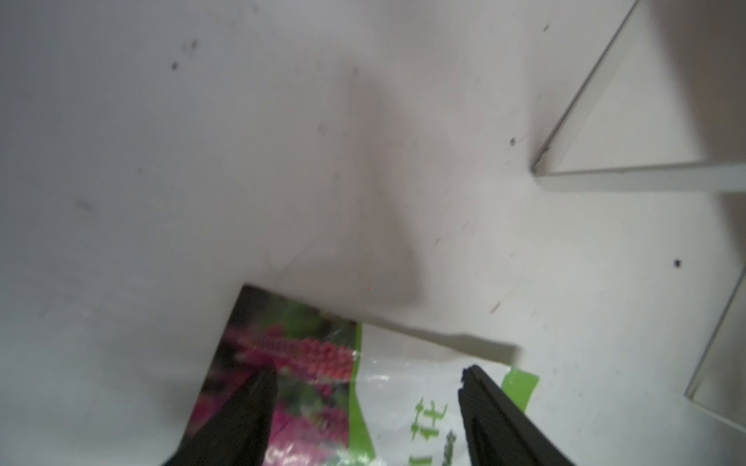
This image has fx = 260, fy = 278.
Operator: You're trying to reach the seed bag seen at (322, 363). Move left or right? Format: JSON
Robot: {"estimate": "left"}
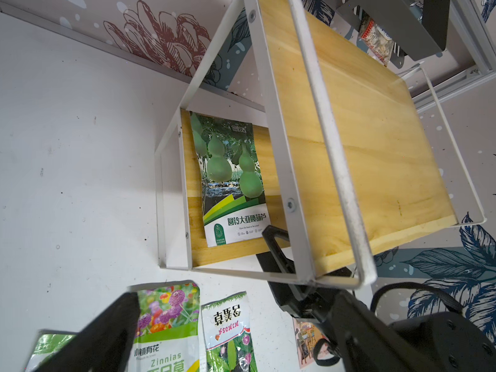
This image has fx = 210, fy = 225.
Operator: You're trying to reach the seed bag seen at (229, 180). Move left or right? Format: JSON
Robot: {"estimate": "left"}
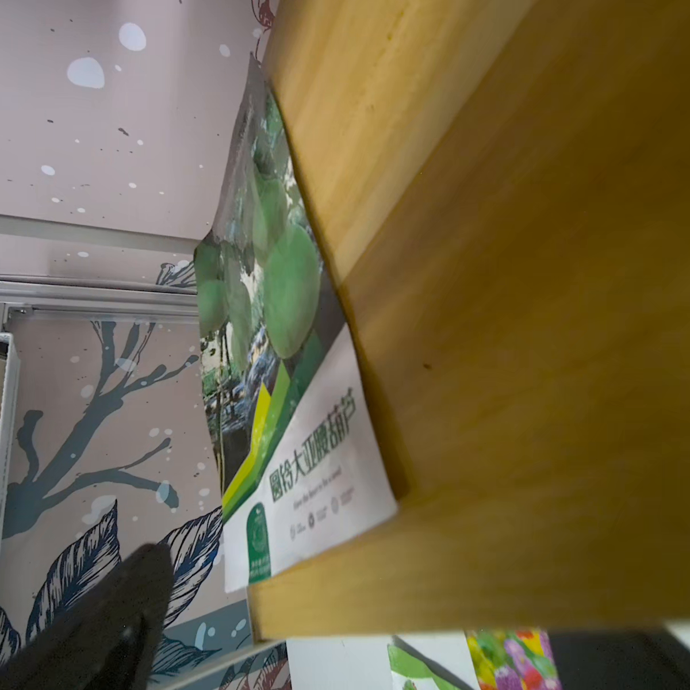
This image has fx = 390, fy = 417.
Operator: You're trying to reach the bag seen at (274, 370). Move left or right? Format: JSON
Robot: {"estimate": "left"}
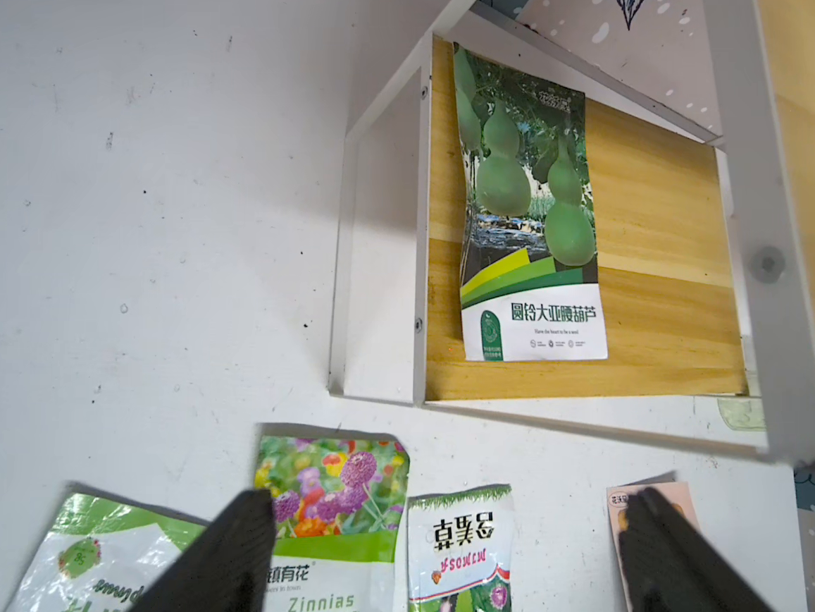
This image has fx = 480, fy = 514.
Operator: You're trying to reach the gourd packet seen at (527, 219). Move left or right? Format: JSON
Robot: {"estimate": "right"}
